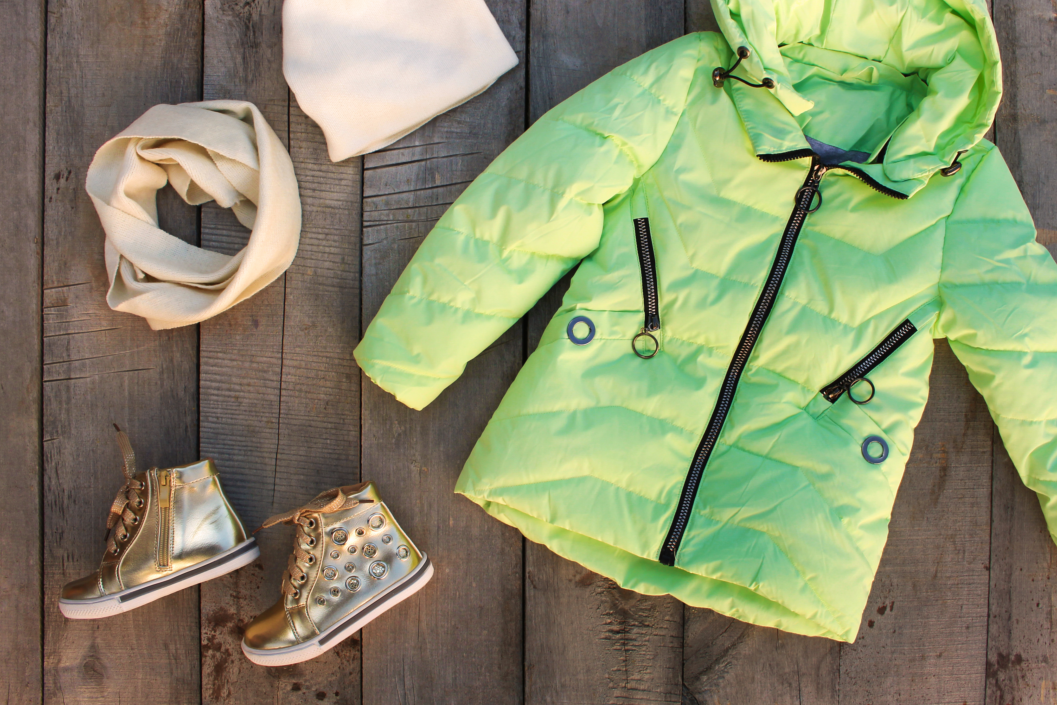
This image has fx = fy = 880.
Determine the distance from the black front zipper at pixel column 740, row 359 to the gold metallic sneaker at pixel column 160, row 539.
517 millimeters

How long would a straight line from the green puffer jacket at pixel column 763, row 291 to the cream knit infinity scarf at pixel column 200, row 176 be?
501 millimeters

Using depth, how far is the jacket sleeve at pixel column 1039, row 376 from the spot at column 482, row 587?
518 millimeters

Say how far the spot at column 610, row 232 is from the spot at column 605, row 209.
22 millimeters

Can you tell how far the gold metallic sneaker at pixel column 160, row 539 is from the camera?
754 millimeters

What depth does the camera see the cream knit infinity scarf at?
779 millimeters

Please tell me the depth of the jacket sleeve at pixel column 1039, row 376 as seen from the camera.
725 millimeters

